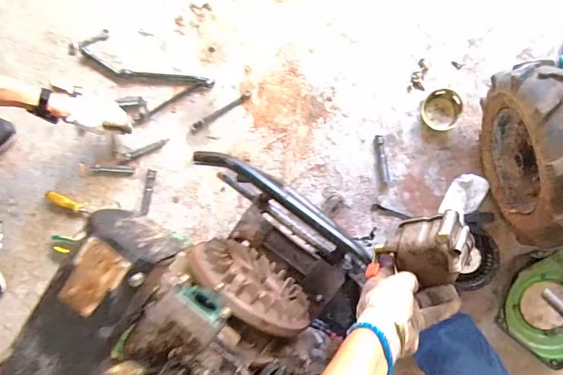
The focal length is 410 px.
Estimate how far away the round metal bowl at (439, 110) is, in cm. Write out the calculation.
Endpoints: (420, 110), (463, 110)
Real span ~ 11.1 cm
Span in pixels = 463 - 420 = 43 px
Distance = focal length * real span / span in pixels = 410 * 11.1 / 43 = 105.8 cm
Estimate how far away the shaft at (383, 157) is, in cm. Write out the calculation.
Endpoints: (378, 134), (386, 184)
Real span ~ 13.4 cm
Span in pixels = sqrt((386 - 378)**2 + (184 - 134)**2) = 51 px
Distance = focal length * real span / span in pixels = 410 * 13.4 / 51 = 107.7 cm
